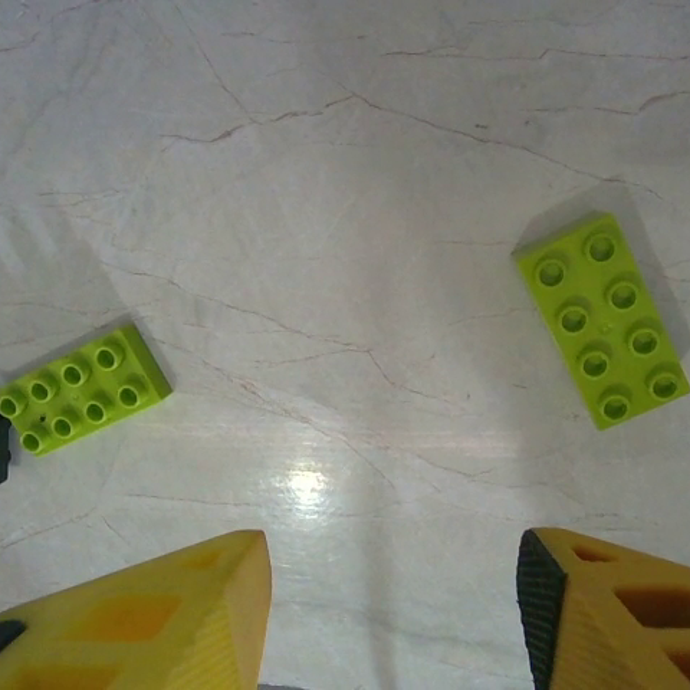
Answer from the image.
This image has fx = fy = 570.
The in-plane displacement between the gripper axis and the lime green lego at (582,276) amounts to 5.8cm to the right and 1.6cm up.
Looking through the camera, the lime green lego at (582,276) is about 17.2cm away.
